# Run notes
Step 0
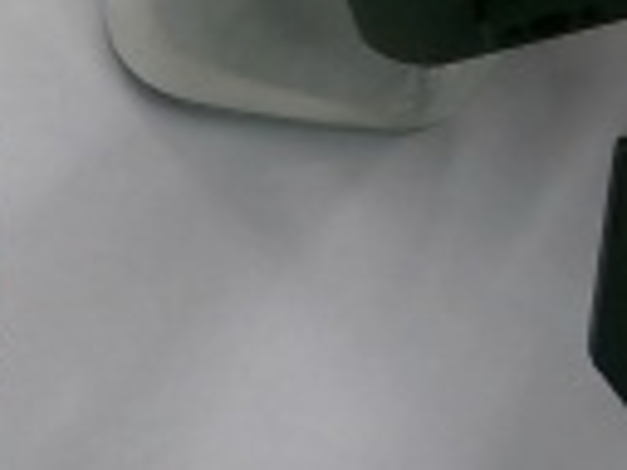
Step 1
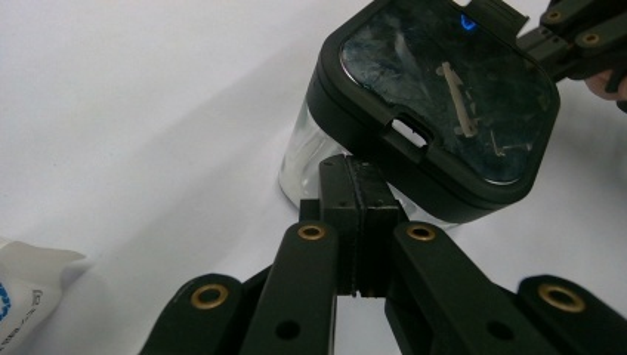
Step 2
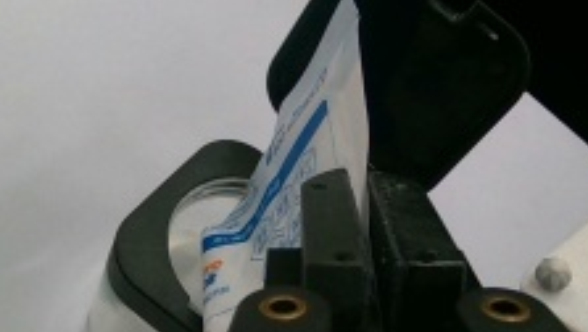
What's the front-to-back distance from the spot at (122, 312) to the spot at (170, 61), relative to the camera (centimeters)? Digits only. 15.7
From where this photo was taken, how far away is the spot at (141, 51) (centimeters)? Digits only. 33.2
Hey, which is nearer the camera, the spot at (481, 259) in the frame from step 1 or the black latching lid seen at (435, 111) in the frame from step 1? black latching lid seen at (435, 111) in the frame from step 1
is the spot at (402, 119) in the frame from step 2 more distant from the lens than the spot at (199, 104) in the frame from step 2 Nope
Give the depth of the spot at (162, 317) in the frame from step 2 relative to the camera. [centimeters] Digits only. 16.3
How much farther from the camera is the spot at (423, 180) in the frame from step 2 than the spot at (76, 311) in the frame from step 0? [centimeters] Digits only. 3.5
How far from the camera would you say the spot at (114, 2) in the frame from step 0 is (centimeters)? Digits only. 18.9
